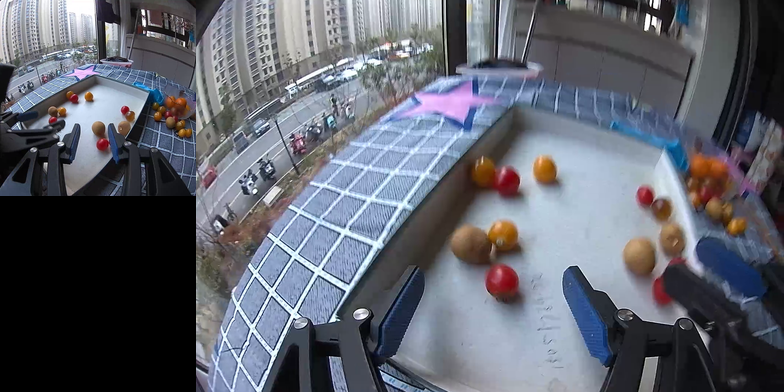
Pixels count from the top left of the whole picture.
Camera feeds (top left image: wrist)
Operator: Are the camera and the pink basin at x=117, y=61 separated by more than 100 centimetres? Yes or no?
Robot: No.
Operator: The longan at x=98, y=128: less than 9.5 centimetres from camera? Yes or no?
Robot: No.
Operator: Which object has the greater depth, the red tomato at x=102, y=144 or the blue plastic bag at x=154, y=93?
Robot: blue plastic bag
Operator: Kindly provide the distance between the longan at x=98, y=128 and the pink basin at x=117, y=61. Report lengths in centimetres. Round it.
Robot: 85
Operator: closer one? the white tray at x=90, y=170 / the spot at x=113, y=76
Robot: white tray at x=90, y=170
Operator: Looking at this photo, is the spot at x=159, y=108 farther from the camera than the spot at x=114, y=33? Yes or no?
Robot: No.
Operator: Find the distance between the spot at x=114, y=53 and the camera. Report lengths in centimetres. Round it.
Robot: 150
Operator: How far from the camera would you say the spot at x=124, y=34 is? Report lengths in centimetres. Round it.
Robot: 119
